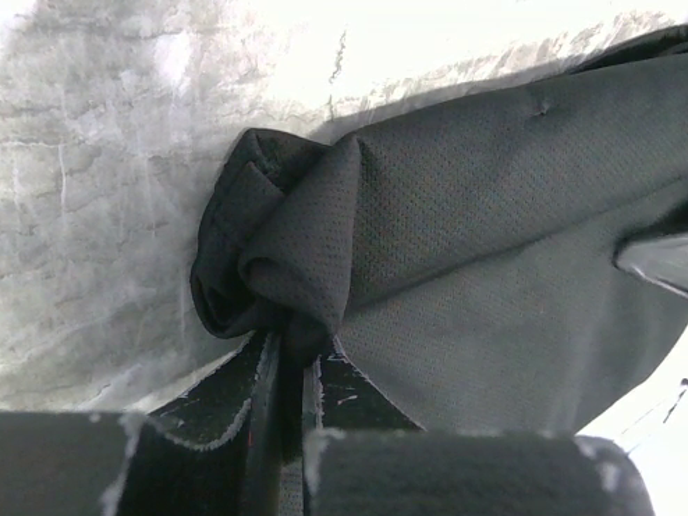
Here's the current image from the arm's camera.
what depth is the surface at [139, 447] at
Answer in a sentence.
Looking through the camera, the surface at [139, 447] is about 3.4 centimetres away.

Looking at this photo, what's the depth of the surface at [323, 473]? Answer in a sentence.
The distance from the camera to the surface at [323, 473] is 3.1 centimetres.

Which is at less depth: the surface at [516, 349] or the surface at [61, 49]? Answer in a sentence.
The surface at [516, 349] and the surface at [61, 49] differ in depth, and the closer of them is the surface at [61, 49].

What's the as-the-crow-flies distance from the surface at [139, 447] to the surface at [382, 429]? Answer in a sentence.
The surface at [382, 429] lies at a distance from the surface at [139, 447] of about 4.7 centimetres.

